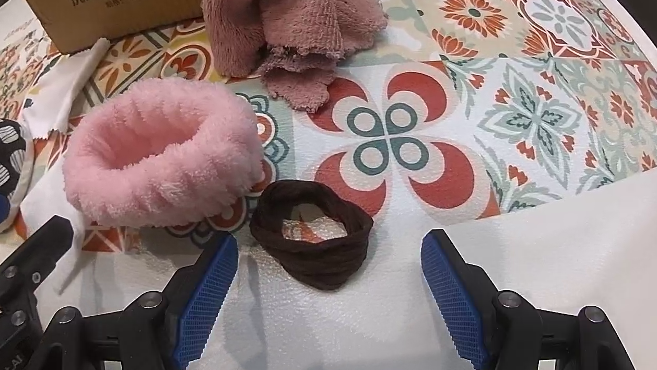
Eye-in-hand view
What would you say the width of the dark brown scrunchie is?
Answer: 0.051m
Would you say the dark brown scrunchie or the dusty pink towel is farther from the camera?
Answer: the dusty pink towel
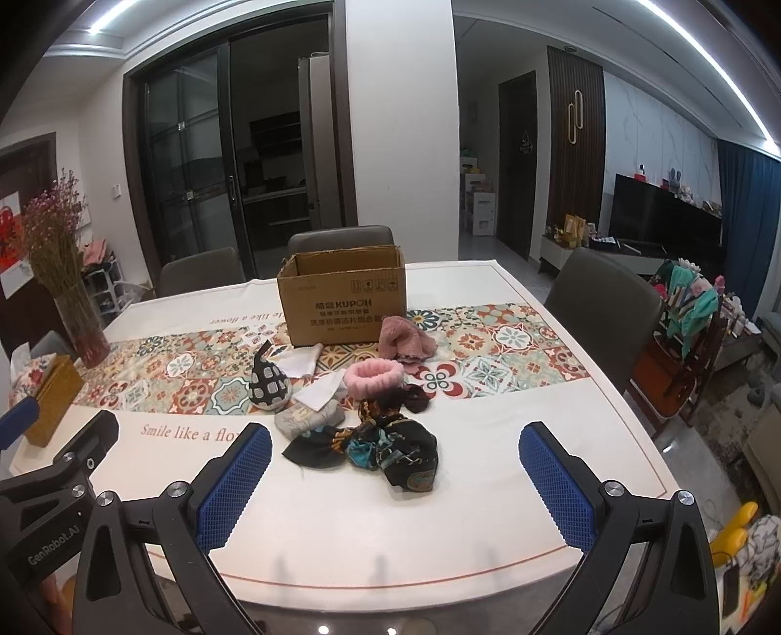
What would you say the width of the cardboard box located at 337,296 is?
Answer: 0.229m
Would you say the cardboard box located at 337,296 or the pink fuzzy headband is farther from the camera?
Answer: the cardboard box
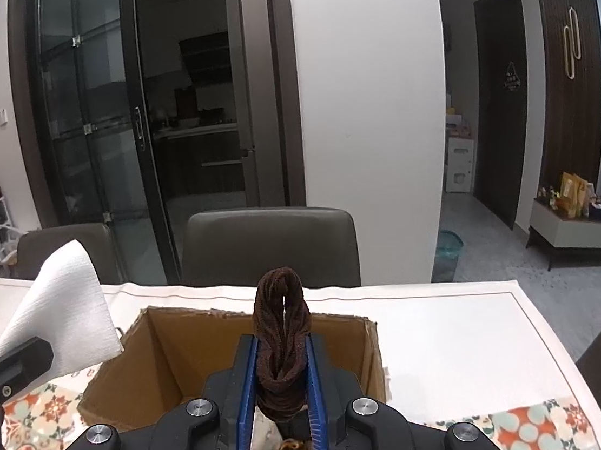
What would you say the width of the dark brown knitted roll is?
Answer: 0.016m
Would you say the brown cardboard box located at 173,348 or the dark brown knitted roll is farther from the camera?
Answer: the brown cardboard box
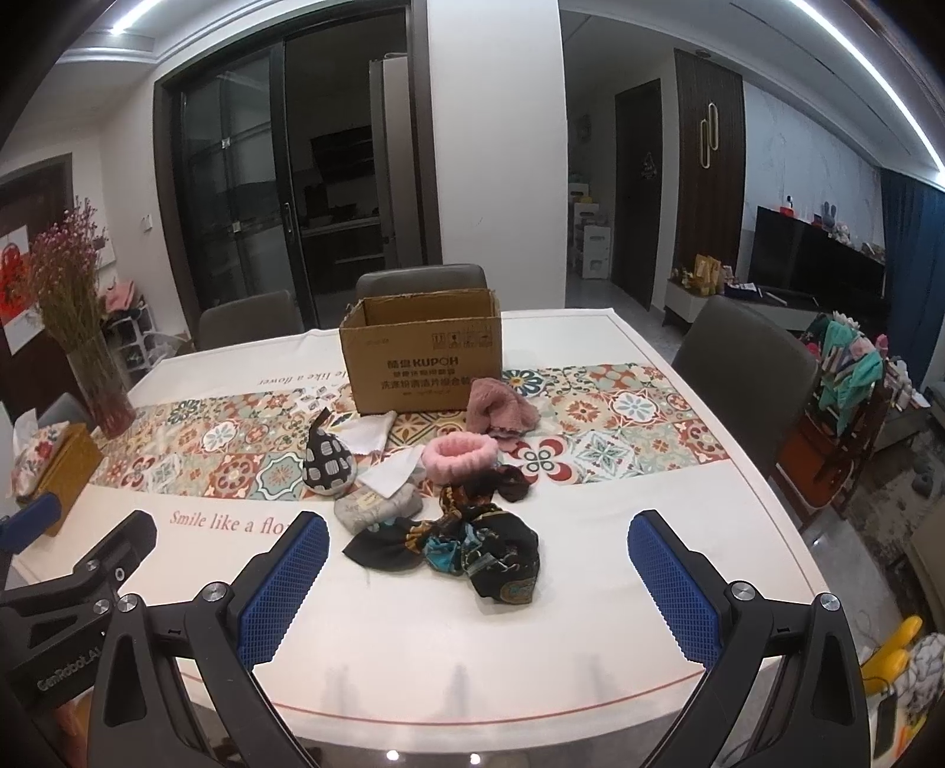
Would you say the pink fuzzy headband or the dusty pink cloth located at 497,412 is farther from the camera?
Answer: the dusty pink cloth
